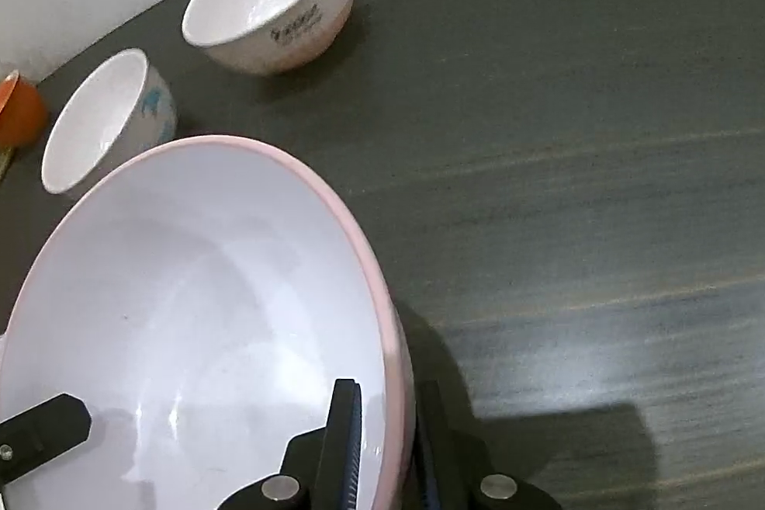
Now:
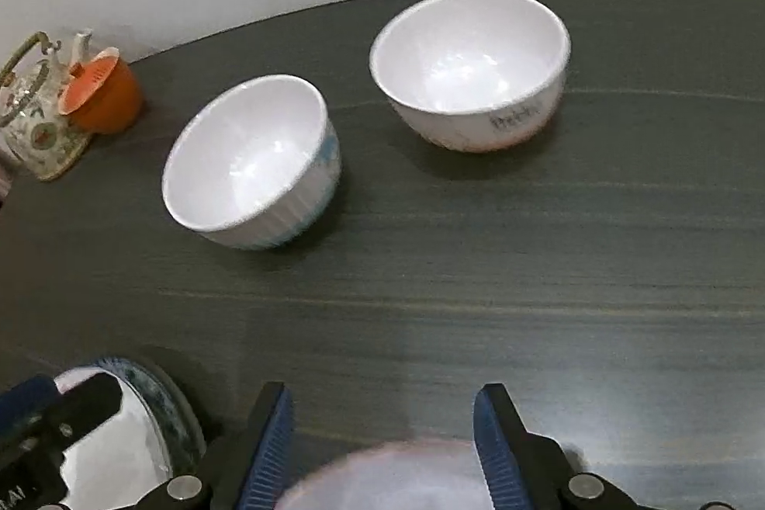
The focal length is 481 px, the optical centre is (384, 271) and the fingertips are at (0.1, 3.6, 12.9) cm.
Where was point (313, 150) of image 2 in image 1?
[135, 103]
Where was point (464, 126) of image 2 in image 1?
[251, 47]
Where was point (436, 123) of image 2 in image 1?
[230, 52]
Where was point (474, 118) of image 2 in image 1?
[254, 37]
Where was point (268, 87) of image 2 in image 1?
[117, 64]
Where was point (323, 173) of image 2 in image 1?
[151, 120]
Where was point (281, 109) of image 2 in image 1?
[130, 80]
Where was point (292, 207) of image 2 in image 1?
[126, 153]
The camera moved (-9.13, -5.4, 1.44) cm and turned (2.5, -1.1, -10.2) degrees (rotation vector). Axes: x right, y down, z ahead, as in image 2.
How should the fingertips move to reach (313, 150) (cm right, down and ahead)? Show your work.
Same point in image 1: (135, 103)
Lens distortion: too large to triangulate
Depth by eye ≈ 25.0 cm
Right of the camera ≈ -3.8 cm
Down from the camera ≈ -6.5 cm
From the fingertips = (right, down, depth) − fingertips = (-3.8, -6.5, 25.0) − (0.1, 3.6, 12.9) = (-3.9, -10.1, 12.1) cm
Between the fingers? no
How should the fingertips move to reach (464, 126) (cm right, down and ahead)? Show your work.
Same point in image 1: (251, 47)
Lens distortion: too large to triangulate
Depth by eye ≈ 24.2 cm
Right of the camera ≈ 4.2 cm
Down from the camera ≈ -7.6 cm
From the fingertips = (right, down, depth) − fingertips = (4.2, -7.6, 24.2) − (0.1, 3.6, 12.9) = (4.1, -11.2, 11.3) cm
Between the fingers? no
